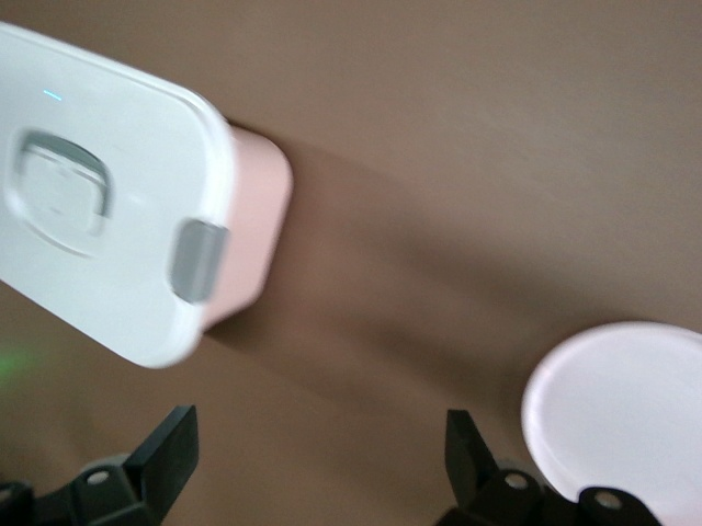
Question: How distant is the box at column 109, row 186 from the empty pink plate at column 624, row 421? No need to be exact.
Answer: Approx. 48 cm

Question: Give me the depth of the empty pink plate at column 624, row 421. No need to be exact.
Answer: Approx. 37 cm

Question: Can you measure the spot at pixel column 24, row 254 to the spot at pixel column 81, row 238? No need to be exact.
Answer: Approx. 8 cm

